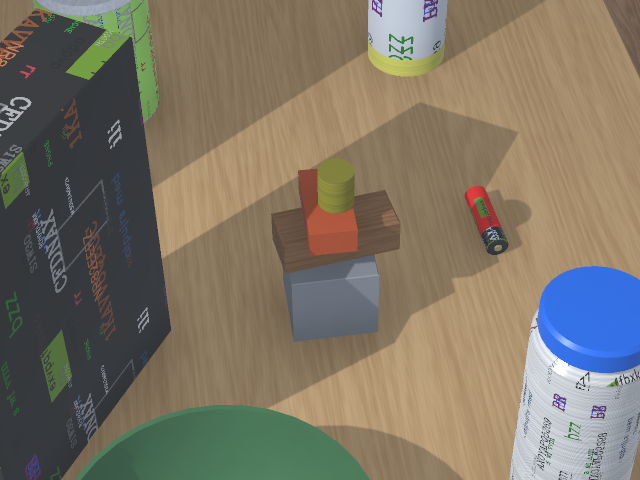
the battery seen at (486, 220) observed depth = 894 mm.
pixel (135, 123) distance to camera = 725 mm.
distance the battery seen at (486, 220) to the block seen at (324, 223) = 149 mm.
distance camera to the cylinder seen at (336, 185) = 775 mm.
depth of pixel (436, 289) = 872 mm.
